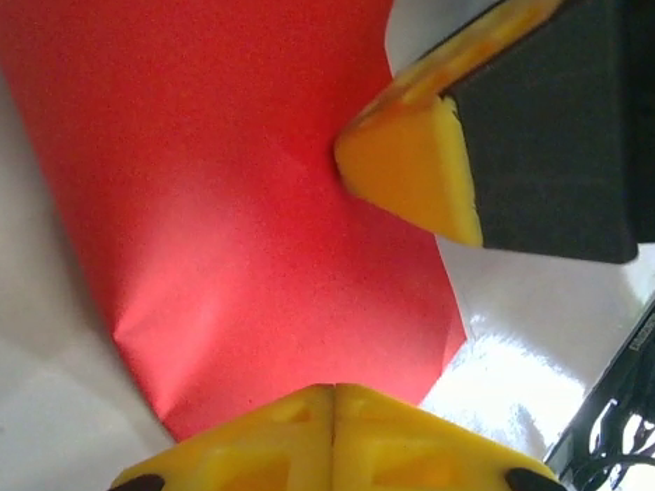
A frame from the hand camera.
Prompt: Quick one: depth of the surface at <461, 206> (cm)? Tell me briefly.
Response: Close to 11.8 centimeters.

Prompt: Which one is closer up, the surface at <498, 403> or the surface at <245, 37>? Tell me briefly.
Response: The surface at <245, 37> is the nearer one.

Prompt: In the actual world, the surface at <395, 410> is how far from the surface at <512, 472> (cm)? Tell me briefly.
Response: Roughly 2.0 centimeters in a straight line.

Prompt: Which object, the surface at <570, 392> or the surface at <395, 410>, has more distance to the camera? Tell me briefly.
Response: The surface at <570, 392> is further away.

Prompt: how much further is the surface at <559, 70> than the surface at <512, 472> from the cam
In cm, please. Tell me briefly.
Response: It's 3.6 centimeters deeper.

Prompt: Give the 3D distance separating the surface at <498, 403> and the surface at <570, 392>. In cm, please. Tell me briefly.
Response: About 8.9 centimeters, straight-line.

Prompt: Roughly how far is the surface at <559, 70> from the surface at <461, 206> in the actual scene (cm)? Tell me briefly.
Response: It comes to 3.3 centimeters.

